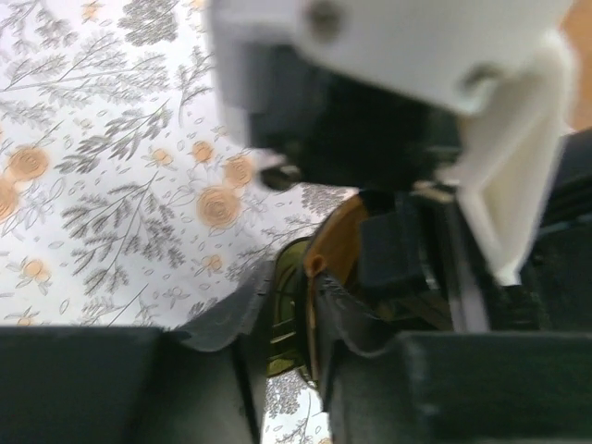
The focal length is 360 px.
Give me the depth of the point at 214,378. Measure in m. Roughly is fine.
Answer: 0.05
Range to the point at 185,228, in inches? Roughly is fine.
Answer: 13
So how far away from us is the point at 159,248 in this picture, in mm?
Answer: 319
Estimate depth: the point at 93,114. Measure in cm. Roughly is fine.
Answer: 32
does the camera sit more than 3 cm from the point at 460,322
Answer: yes
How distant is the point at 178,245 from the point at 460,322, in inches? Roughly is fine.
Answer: 11
